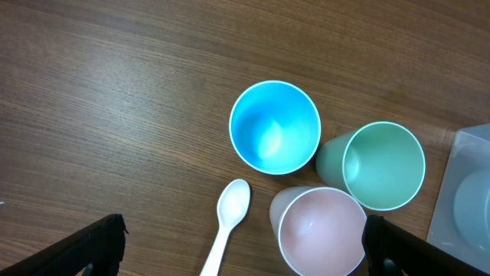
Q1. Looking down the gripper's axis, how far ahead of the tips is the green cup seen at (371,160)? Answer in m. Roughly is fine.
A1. Approximately 0.17 meters

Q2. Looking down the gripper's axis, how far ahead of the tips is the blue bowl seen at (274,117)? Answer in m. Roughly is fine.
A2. Approximately 0.19 meters

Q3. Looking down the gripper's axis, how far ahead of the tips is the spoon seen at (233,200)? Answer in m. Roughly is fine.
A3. Approximately 0.14 meters

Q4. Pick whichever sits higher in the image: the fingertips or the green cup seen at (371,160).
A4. The green cup seen at (371,160)

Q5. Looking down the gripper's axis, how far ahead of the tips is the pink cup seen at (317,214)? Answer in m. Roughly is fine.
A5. Approximately 0.12 meters

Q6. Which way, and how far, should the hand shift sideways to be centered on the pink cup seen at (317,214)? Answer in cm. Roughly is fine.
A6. Right by 7 centimeters

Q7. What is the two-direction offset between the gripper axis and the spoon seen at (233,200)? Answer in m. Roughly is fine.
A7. Left by 0.01 meters, down by 0.11 meters

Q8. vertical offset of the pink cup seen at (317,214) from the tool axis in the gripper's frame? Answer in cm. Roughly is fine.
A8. Down by 11 centimeters

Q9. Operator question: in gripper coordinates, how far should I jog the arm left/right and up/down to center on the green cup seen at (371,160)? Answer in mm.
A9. Right by 141 millimeters, down by 71 millimeters

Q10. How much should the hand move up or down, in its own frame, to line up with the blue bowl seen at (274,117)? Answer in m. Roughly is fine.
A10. Down by 0.03 meters

